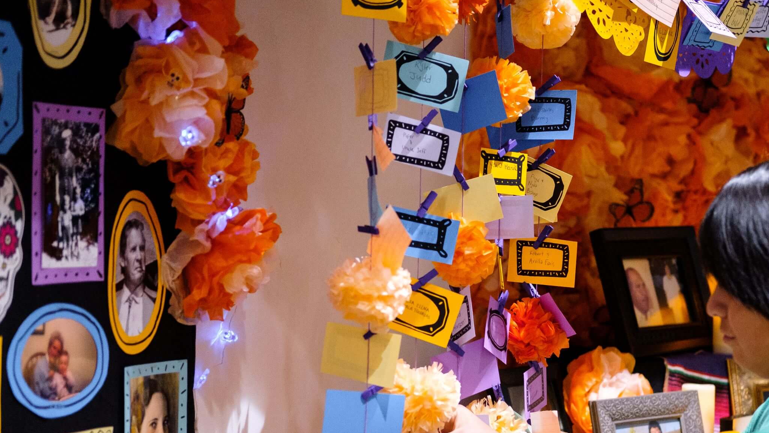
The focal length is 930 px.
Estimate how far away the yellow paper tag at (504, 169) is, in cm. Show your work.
Endpoints: (482, 171), (526, 171)
Physical span ≈ 7.1 cm
Span in the image = 526 - 482 = 44 px
Distance from the camera = focal length * physical span / span in the image = 930 * 7.1 / 44 = 150.1 cm
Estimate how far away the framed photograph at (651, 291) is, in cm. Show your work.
Endpoints: (651, 227), (651, 355)
Physical span ≈ 28.5 cm
Span in the image = 355 - 227 = 128 px
Distance from the camera = focal length * physical span / span in the image = 930 * 28.5 / 128 = 207.1 cm
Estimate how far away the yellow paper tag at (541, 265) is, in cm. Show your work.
Endpoints: (507, 262), (576, 262)
Physical span ≈ 12.0 cm
Span in the image = 576 - 507 = 69 px
Distance from the camera = focal length * physical span / span in the image = 930 * 12.0 / 69 = 161.7 cm
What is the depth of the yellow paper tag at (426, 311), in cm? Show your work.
Endpoints: (389, 323), (447, 343)
Physical span ≈ 8.8 cm
Span in the image = sqrt((447 - 389)^2 + (343 - 323)^2) = 61 px
Distance from the camera = focal length * physical span / span in the image = 930 * 8.8 / 61 = 134.2 cm
